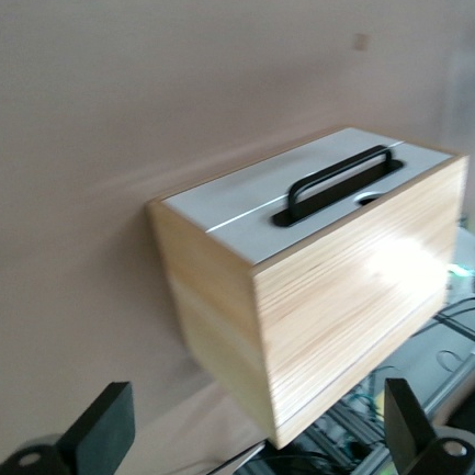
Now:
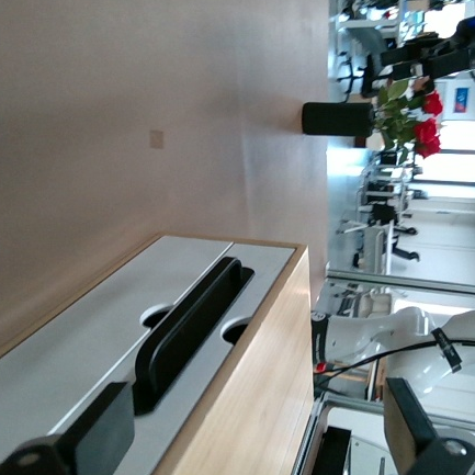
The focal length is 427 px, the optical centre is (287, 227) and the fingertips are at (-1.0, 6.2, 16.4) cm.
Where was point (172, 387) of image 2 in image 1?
[306, 218]
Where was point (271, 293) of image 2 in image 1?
[410, 182]
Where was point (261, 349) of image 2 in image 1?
[386, 219]
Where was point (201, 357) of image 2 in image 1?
[334, 207]
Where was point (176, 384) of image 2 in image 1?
[309, 217]
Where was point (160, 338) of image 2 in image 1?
[306, 183]
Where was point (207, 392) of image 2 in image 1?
[327, 227]
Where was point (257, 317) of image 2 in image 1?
[389, 194]
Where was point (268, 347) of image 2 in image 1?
[394, 221]
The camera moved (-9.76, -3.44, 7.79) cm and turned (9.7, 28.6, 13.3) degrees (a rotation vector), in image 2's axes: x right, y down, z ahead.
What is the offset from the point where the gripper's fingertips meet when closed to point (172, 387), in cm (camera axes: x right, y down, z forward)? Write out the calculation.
Match in image 1: (306, 218)
Lens distortion: small
Corrected for the turn = (306, 218) rotated by (-9.7, -28.6, -13.3) degrees = (85, 317)
Parallax in x = 85 − 172 = -87 px
Pixels from centre = 85 − 287 = -202 px
Depth = (focal length × move right − pixels from centre × move ahead) / parallax = (427 × (-9.76) − (-202) × 7.79) / (-87) = (-4167.52 − (-1573.58)) / (-87) = -2593.94 / (-87) = 29.8 cm
Right of the camera = (x − centre x) × depth / focal length = (172 − 287) × 29.8 / 427 = -8.0 cm
Down from the camera = (y − centre y) × depth / focal length = (387 − 227) × 29.8 / 427 = 11.2 cm
From the fingertips = (right, down, depth) − fingertips = (-8.0, 11.2, 29.8) − (-1.0, 6.2, 16.4) = (-7.0, 5.0, 13.4) cm
Is that point where the fingertips would close? no
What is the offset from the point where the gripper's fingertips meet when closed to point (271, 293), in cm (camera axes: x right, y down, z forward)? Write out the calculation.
Match in image 1: (410, 182)
Lens distortion: small
Corrected for the turn = (410, 182) rotated by (-9.7, -28.6, -13.3) degrees = (188, 254)
Parallax in x = 188 − 271 = -83 px
Pixels from centre = 188 − 287 = -99 px
Depth = (focal length × move right − pixels from centre × move ahead) / parallax = (427 × (-9.76) − (-99) × 7.79) / (-83) = (-4167.52 − (-771.21)) / (-83) = -3396.31 / (-83) = 40.9 cm
Right of the camera = (x − centre x) × depth / focal length = (271 − 287) × 40.9 / 427 = -1.5 cm
Down from the camera = (y − centre y) × depth / focal length = (293 − 227) × 40.9 / 427 = 6.3 cm
From the fingertips = (right, down, depth) − fingertips = (-1.5, 6.3, 40.9) − (-1.0, 6.2, 16.4) = (-0.5, 0.1, 24.5) cm
Is that point where the fingertips would close? no
